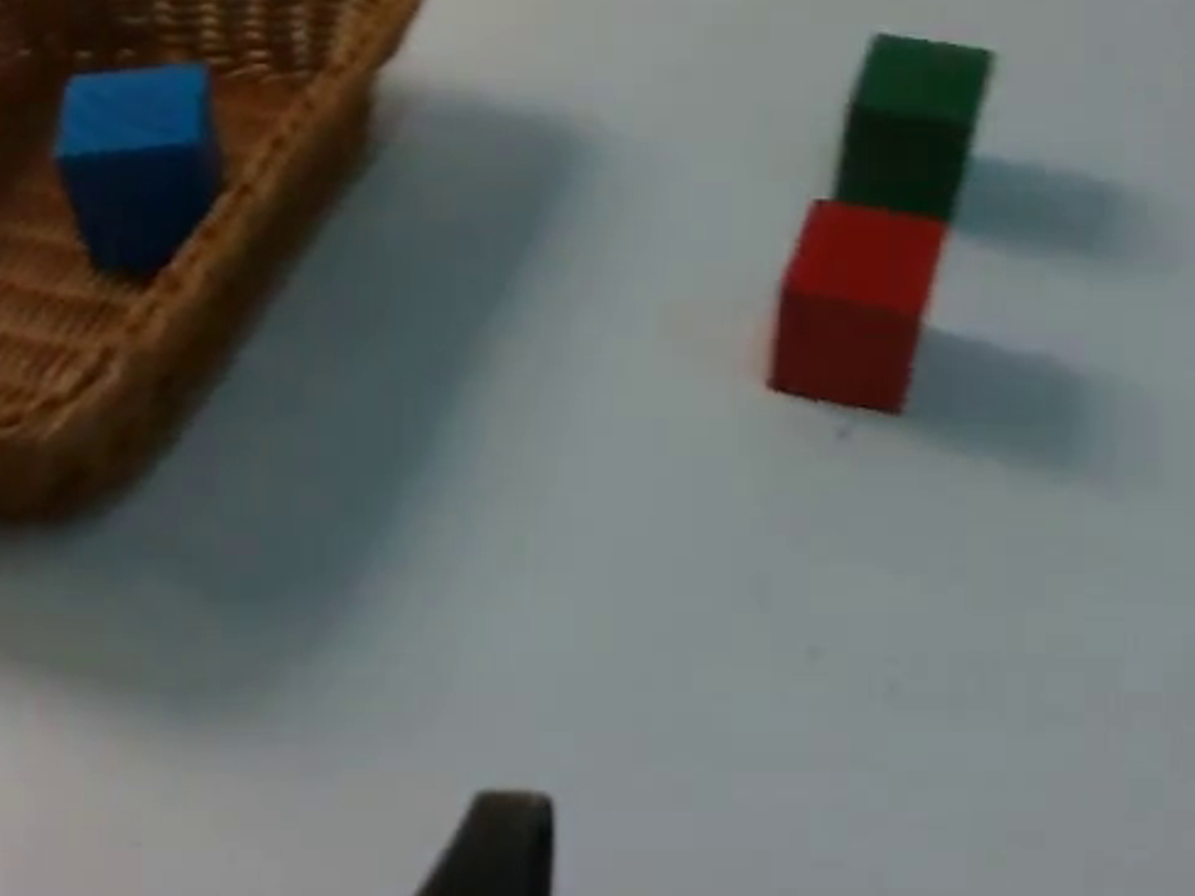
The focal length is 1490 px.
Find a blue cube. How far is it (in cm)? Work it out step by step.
Position in the image: (136, 150)
Edges: (62, 180), (220, 164)
Size in the image = sqrt((220 - 62)^2 + (180 - 164)^2) = 159 px
Actual size: about 5.6 cm
Depth = focal length * actual size / size in the image = 1490 * 5.6 / 159 = 52.5 cm
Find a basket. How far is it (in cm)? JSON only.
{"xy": [6, 381], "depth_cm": 53.3}
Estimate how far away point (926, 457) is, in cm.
51.8
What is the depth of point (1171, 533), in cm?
49.4
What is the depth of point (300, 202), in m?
0.580
